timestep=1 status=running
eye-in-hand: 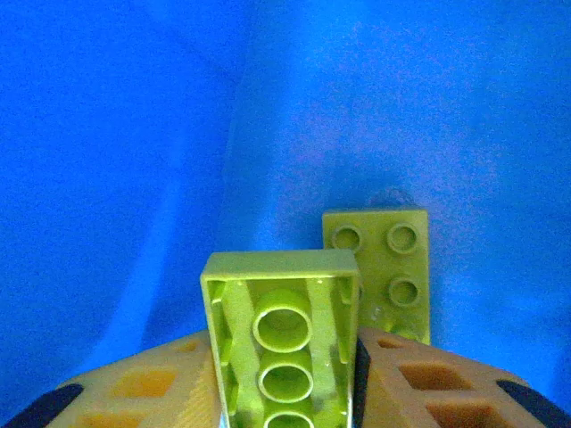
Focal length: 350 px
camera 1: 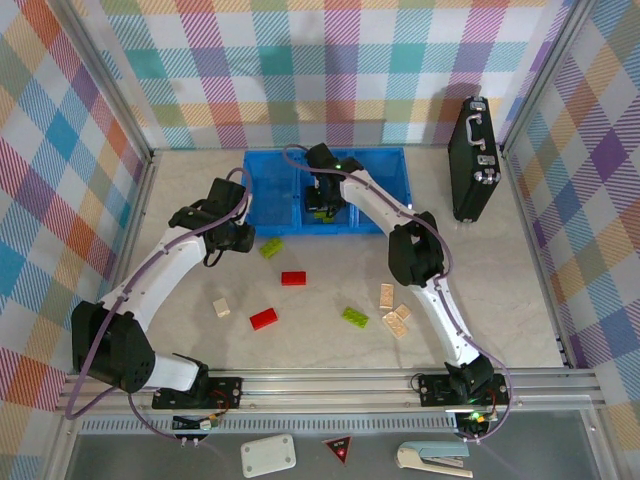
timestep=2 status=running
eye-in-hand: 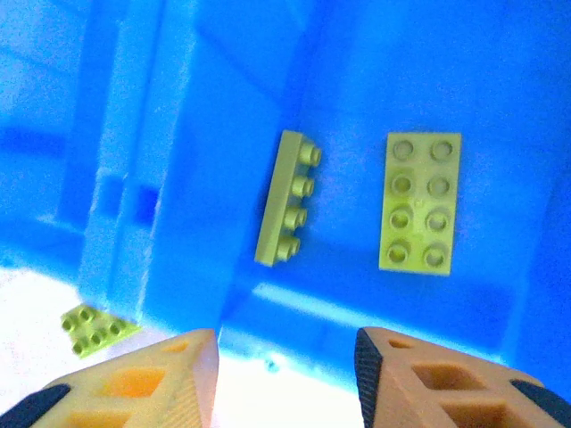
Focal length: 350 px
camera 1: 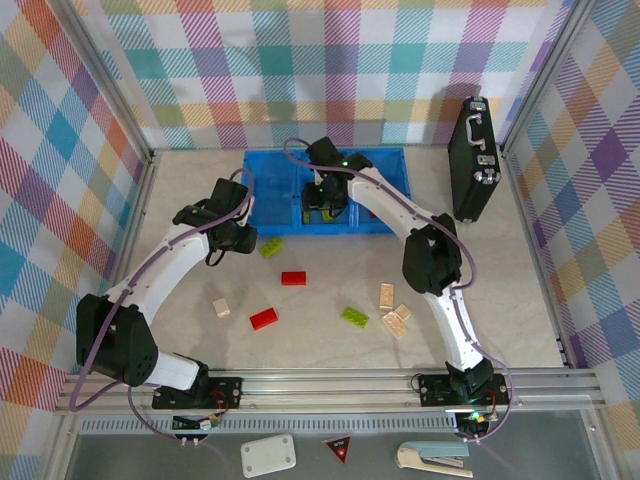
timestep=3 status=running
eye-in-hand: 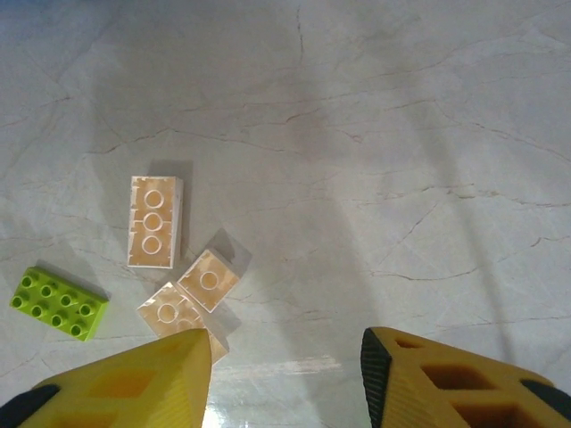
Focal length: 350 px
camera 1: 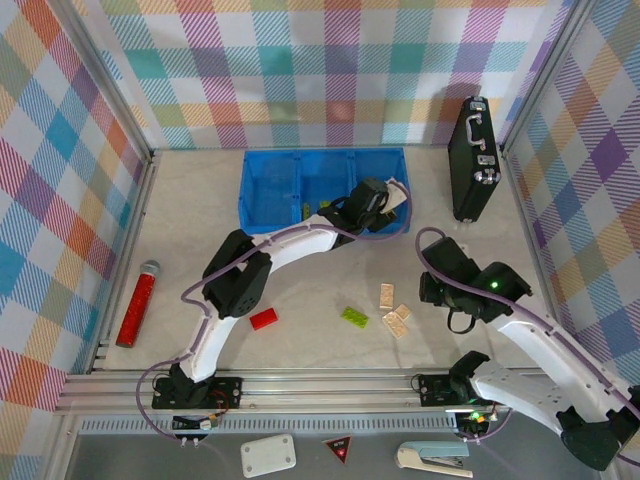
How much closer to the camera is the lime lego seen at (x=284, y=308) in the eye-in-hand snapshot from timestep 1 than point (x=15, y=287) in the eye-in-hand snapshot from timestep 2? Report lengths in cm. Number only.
18.3
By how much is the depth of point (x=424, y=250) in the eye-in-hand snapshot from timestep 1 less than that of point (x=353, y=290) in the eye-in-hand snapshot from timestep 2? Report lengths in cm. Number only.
8.3
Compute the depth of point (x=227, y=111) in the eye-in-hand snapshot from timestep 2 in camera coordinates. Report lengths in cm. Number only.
11.5
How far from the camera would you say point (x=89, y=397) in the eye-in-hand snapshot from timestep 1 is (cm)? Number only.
6.0
